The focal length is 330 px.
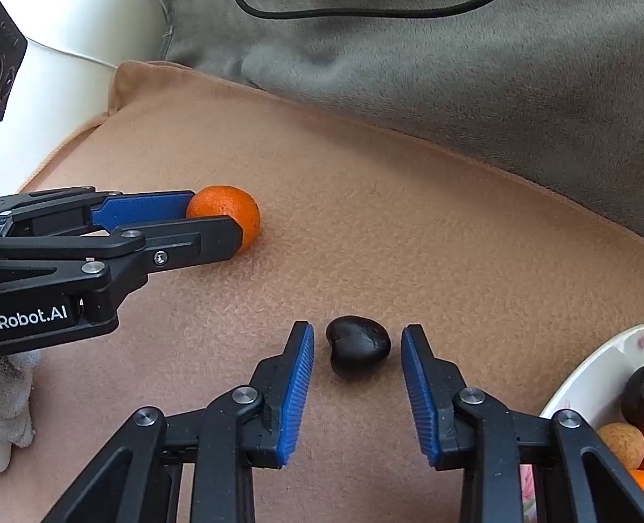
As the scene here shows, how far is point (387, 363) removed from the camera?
0.127 meters

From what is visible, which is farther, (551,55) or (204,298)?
(204,298)

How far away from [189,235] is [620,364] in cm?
17.5

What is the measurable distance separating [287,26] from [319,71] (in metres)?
0.042

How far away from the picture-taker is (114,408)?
125 mm

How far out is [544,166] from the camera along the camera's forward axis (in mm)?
135

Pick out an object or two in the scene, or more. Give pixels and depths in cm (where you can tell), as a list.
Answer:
- flowered plate (610, 356): 8.5 cm
- mandarin (230, 210)
- tan cushion (406, 253): 15.4 cm

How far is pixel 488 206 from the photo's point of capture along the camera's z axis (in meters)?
0.158

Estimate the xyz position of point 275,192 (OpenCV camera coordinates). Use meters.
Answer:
(-0.027, -0.039, 0.186)

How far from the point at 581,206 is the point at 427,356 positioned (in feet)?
0.417

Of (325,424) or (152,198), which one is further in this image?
(152,198)

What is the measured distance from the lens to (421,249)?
0.154m

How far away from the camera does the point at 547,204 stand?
0.479ft

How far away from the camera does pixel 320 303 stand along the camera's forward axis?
0.479 feet

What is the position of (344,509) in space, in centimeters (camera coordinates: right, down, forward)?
(0.6, 9.1, 9.7)

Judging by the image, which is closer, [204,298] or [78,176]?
[204,298]

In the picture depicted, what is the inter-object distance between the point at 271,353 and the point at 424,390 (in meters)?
0.073

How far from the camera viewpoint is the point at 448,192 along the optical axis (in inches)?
6.62
